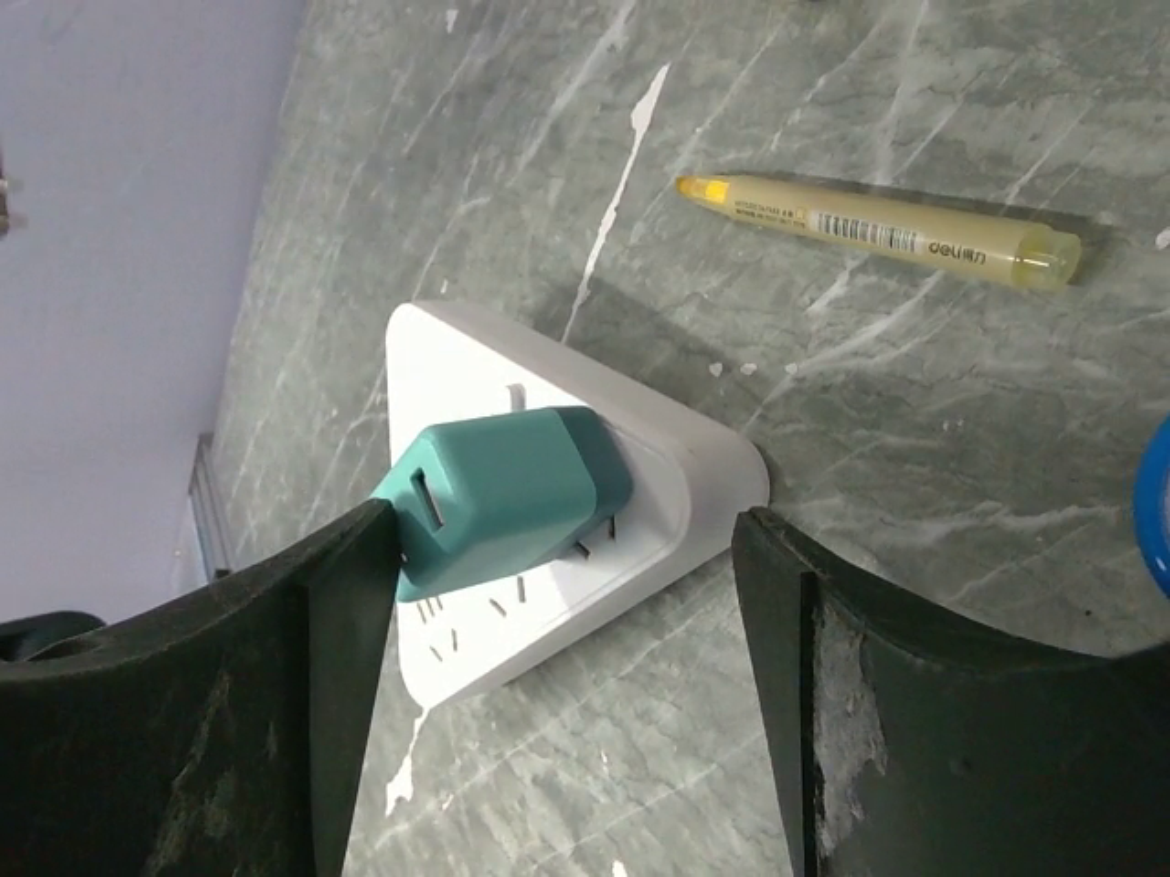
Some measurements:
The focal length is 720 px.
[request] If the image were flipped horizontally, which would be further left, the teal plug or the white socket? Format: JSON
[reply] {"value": "the white socket"}
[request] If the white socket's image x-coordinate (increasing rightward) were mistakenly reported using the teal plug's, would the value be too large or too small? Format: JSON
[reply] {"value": "too small"}
